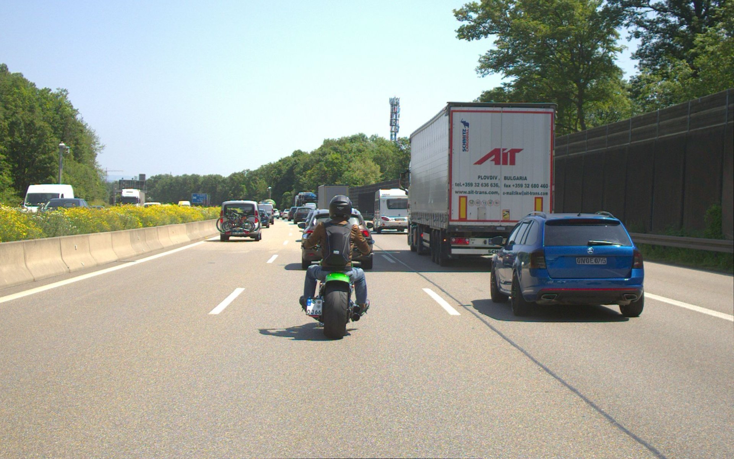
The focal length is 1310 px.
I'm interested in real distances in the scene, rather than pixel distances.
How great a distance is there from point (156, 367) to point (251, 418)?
3.26m

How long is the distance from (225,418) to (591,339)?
6913mm

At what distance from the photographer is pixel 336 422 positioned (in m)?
9.38

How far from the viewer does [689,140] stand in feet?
143

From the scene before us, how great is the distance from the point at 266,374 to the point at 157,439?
346 cm

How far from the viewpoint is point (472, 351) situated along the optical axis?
14.0 meters

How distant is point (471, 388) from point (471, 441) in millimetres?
2527

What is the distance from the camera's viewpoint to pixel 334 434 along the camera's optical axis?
886 cm

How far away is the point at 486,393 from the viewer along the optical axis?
35.3 feet

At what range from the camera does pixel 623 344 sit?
49.0ft

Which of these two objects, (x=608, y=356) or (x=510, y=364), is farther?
(x=608, y=356)

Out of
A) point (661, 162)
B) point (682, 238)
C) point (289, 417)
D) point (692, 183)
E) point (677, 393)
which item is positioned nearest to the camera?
point (289, 417)

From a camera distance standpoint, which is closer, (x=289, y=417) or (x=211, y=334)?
(x=289, y=417)

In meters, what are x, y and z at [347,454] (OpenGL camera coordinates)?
(-0.11, -1.42, -8.11)

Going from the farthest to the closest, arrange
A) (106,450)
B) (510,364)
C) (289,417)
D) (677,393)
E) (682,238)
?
(682,238) > (510,364) > (677,393) > (289,417) > (106,450)

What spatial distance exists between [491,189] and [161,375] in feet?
65.0

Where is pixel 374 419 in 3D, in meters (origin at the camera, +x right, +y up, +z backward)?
(0.07, -1.39, -9.39)

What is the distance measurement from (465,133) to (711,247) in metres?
8.96

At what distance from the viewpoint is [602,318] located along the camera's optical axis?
18416 mm

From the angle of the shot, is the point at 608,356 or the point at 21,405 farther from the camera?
the point at 608,356

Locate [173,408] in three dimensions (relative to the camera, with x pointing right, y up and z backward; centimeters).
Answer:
(-145, -139, -998)

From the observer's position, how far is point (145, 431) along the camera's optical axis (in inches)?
352

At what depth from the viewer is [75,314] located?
18.4 m
